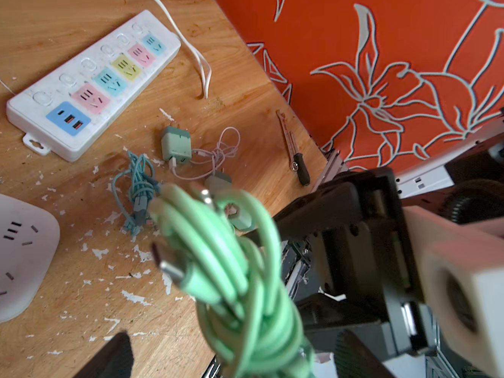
Q: Is the small green charger block at pixel x=176, y=144's center x pixel coordinate greater than the rounded square power strip at pixel x=21, y=223's?
A: yes
Q: Scanning the photo from top to bottom, which of the long white power strip at pixel x=37, y=109 or the rounded square power strip at pixel x=21, y=223 would you reach first?
A: the long white power strip
Q: If the picture were flipped upside down, would the small green charger block at pixel x=176, y=144 be above the rounded square power strip at pixel x=21, y=223?
A: no
Q: If the rounded square power strip at pixel x=21, y=223 and the small green charger block at pixel x=176, y=144 were lined up directly in front of the lens without changing how far each is from it, which would stay fully visible, the rounded square power strip at pixel x=21, y=223 or the small green charger block at pixel x=176, y=144?
A: the rounded square power strip
Q: If a scanner moves across this frame left to right, which of the small green charger block at pixel x=176, y=144 or the long white power strip at pixel x=37, y=109 gets scanned earlier?
A: the long white power strip
Q: Where would the long white power strip at pixel x=37, y=109 land, top or bottom, once the image is given a quarter-turn clockwise?
A: top
